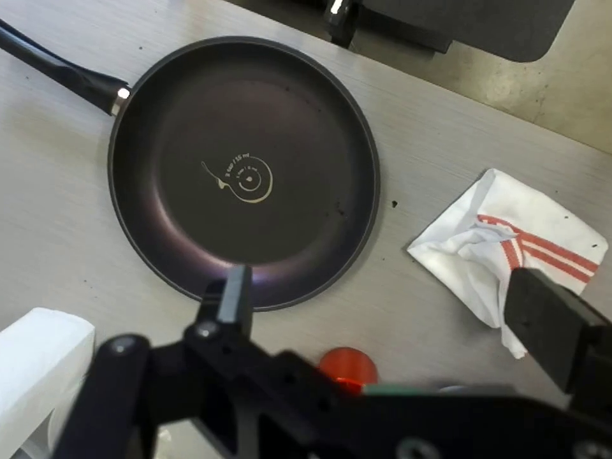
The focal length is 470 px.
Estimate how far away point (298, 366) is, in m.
0.09
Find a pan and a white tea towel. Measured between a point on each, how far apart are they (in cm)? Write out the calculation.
Pan: pixel (245, 171), depth ≈ 57.7 cm
White tea towel: pixel (506, 228), depth ≈ 50.1 cm
Offset across the image ≈ 29.5 cm
Depth offset = 57.7 - 50.1 = 7.6 cm
Distance = √(offset across the image² + depth offset²) = √(29.5² + 7.6²) = 30.5 cm
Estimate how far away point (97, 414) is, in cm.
8.5
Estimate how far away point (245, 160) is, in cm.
57.3
